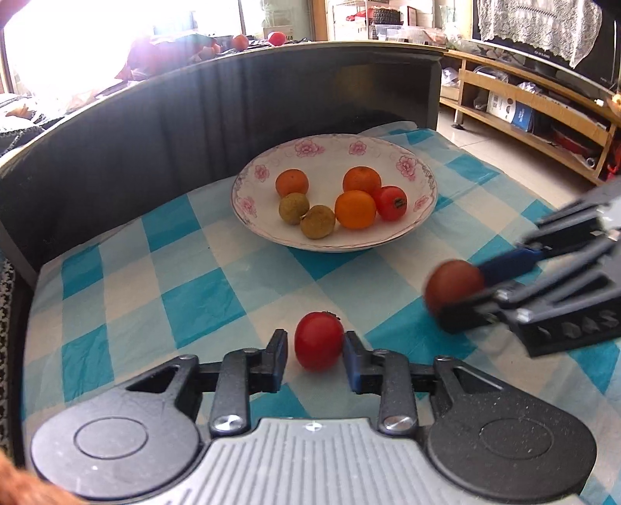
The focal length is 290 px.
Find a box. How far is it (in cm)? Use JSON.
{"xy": [507, 109], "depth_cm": 89.2}
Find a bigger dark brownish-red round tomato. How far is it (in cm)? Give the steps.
Pixel: (320, 332)
Edge pixels: (319, 312), (319, 371)
Span in the image = 371 - 312 = 59 px
Actual span ~ 3.2 cm
Distance = focal length * actual span / span in the image = 290 * 3.2 / 59 = 15.7 cm
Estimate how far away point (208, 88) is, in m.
0.223
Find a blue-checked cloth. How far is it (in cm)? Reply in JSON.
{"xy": [182, 279], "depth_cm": 22.0}
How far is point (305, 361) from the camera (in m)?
0.147
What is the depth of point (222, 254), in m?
0.236
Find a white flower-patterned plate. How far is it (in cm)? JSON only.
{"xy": [324, 156], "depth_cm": 30.1}
